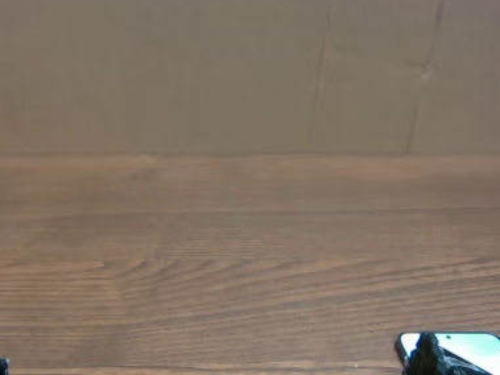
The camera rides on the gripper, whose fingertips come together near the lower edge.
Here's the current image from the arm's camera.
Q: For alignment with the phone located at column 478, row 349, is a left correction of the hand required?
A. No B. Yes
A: A.
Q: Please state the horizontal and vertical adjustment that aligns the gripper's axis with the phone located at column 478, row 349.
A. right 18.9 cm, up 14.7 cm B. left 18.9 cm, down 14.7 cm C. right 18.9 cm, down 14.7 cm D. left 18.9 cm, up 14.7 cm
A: C.
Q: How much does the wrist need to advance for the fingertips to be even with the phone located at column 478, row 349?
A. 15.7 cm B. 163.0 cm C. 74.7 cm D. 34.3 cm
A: A.
